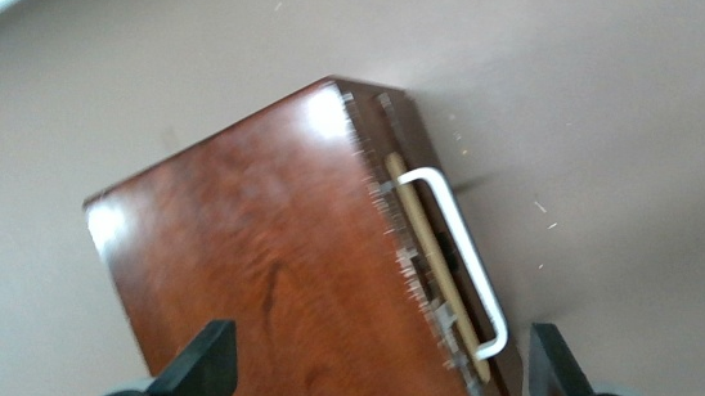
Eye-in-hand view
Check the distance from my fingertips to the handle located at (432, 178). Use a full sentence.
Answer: Distance from the claw tips to the handle located at (432, 178) is estimated at 249 millimetres.
